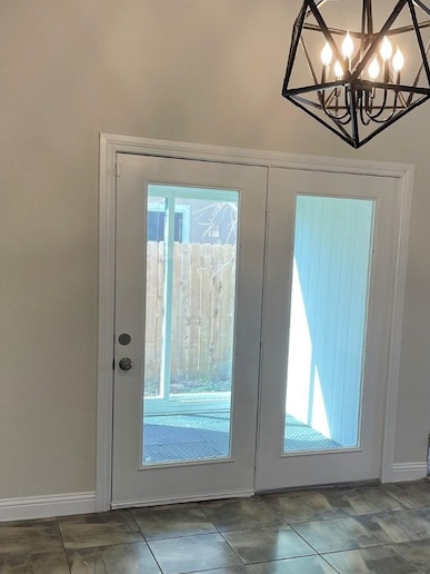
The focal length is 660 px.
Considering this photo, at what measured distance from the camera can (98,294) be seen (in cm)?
357

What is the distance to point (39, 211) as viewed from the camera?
11.4 ft

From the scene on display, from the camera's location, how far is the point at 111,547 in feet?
10.6

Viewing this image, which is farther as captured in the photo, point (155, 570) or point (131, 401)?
point (131, 401)

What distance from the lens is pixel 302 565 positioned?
3052mm

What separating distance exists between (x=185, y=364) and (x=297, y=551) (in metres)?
1.19

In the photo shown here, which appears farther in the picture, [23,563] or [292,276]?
[292,276]

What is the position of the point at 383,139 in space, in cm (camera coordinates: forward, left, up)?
(396, -101, 87)

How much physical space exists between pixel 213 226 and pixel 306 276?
0.65m

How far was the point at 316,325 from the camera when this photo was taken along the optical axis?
3996 mm

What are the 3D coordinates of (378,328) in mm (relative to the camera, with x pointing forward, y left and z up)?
(4059, -1019, -259)

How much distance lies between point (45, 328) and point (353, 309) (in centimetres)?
181

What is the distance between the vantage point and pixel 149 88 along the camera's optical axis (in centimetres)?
357

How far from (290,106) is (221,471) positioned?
212 centimetres

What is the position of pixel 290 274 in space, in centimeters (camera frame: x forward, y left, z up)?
(388, -44, 7)

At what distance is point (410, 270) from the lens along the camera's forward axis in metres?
4.07

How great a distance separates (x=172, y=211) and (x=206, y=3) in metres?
1.08

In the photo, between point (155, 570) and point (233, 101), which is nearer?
point (155, 570)

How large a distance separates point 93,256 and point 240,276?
81 centimetres

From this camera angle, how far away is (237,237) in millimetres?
3767

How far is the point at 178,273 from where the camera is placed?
3.69m
